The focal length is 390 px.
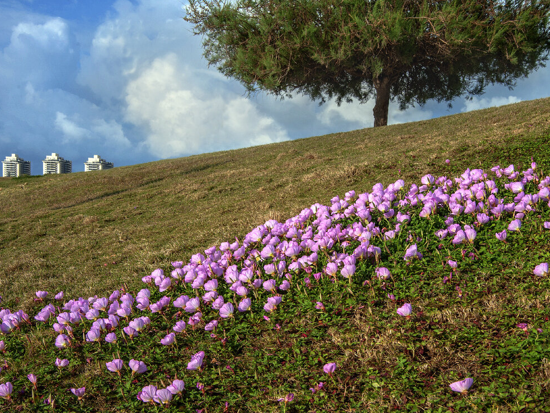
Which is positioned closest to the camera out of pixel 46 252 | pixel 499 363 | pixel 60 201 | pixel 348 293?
pixel 499 363

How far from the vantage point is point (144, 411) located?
9.30ft

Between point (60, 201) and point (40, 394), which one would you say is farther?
point (60, 201)

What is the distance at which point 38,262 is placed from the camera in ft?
24.5

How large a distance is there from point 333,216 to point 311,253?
3.48 feet

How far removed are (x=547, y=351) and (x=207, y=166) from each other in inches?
598

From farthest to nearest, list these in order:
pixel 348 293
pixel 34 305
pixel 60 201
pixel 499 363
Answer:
1. pixel 60 201
2. pixel 34 305
3. pixel 348 293
4. pixel 499 363

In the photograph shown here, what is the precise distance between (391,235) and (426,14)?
17451mm

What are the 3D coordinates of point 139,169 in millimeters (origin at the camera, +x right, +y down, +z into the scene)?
(-6753, -1839, 19138)

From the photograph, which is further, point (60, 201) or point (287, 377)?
point (60, 201)

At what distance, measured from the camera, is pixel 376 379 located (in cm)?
273

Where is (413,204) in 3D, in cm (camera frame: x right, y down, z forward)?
(178, -2, 500)

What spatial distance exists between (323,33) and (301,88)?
20.1 feet

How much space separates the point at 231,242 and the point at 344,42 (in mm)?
14919

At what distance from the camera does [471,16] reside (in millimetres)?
18253

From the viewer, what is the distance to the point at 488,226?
4547mm

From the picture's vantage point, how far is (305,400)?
268 centimetres

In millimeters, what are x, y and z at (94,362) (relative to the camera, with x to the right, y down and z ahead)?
(-1647, 1421, 3527)

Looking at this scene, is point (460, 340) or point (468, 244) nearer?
point (460, 340)

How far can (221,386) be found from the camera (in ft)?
9.70

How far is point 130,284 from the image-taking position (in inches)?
202

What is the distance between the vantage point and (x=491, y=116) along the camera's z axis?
13230 mm

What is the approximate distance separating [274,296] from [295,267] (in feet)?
1.40
